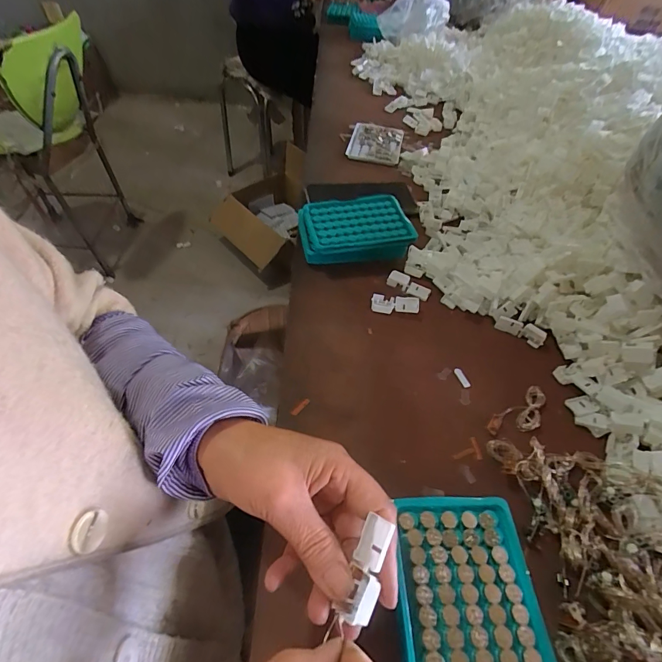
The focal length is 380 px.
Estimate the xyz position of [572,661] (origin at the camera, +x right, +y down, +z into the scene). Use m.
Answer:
(0.168, 0.229, 0.266)

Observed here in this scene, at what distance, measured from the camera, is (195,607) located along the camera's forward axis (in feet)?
1.024

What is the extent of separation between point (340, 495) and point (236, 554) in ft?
0.783

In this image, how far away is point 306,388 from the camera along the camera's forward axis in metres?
0.392

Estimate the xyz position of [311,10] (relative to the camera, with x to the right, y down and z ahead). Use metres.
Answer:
(-0.080, -1.309, 1.564)

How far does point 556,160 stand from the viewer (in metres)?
0.538

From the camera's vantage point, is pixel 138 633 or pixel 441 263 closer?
pixel 138 633

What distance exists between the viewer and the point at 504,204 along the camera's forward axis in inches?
22.35

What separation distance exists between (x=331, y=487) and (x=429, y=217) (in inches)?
17.84

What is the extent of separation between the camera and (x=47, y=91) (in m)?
1.117

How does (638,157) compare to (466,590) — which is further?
(638,157)

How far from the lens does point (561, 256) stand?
0.451 metres

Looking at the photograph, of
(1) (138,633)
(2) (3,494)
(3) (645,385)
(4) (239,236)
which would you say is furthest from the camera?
(4) (239,236)

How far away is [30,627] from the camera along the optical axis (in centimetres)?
18.8

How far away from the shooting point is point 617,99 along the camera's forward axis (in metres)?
0.656

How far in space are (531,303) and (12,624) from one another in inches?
20.21

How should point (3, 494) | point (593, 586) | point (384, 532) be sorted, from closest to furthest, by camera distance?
point (3, 494) < point (384, 532) < point (593, 586)

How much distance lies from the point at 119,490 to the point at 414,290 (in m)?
0.380

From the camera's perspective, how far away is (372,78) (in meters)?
0.953

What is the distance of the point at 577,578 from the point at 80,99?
5.609 feet

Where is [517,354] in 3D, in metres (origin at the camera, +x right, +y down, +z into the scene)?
(0.216, 0.027, 0.443)

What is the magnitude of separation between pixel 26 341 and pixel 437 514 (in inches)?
11.51
